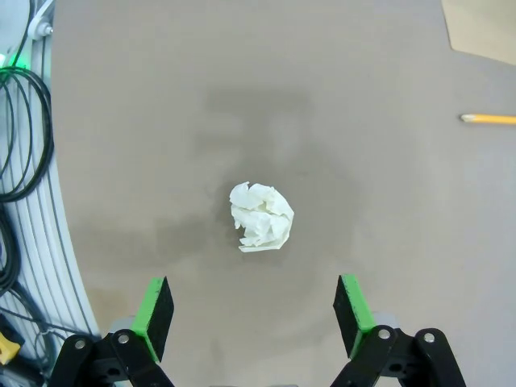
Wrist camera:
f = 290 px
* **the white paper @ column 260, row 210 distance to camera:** 0.20 m
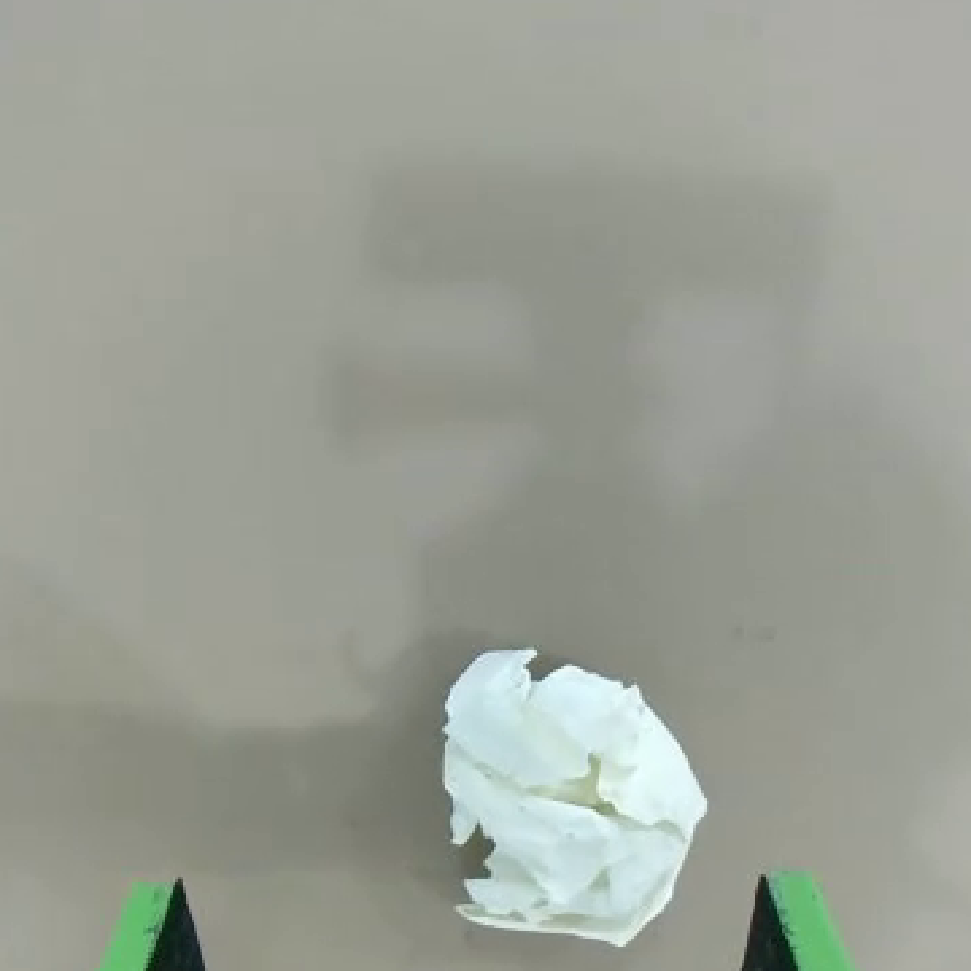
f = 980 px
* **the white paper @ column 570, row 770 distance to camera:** 0.15 m
